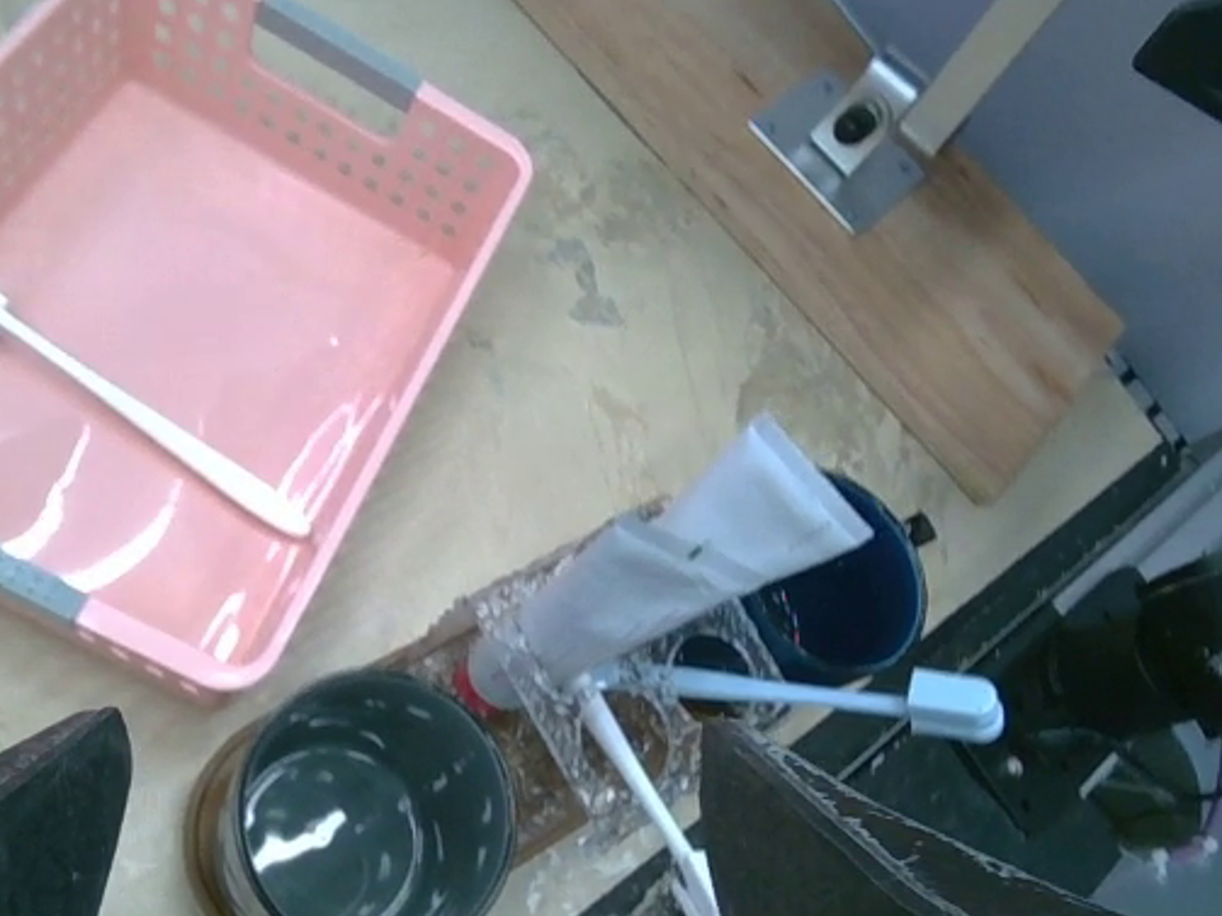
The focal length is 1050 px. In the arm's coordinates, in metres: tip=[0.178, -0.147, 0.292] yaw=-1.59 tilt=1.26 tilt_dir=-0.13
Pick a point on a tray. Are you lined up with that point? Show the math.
Tray: at (239, 241)
Going straight down, the gripper lands at: (234, 876)
Gap right in the image ≈ -0.012 m
Gap up in the image ≈ 0.309 m
Image right, in the arm's axes = (cos(yaw), sin(yaw)) = (cos(-1.59), sin(-1.59)) = (-0.019, -1.000)
Image up, in the arm's axes = (-sin(yaw), cos(yaw)) = (1.000, -0.019)
Move = gap right × image right + gap up × image up = -0.012 × (-0.019, -1.000) + 0.309 × (1.000, -0.019) = (0.309, 0.006) m
New position = tip + move = (0.178, -0.147) + (0.309, 0.006) = (0.487, -0.141) m
Distance to move = √(0.309² + 0.006²) = 0.309 m
Lined up (within 0.02 m)? 0.309 ≥ 0.02, so no
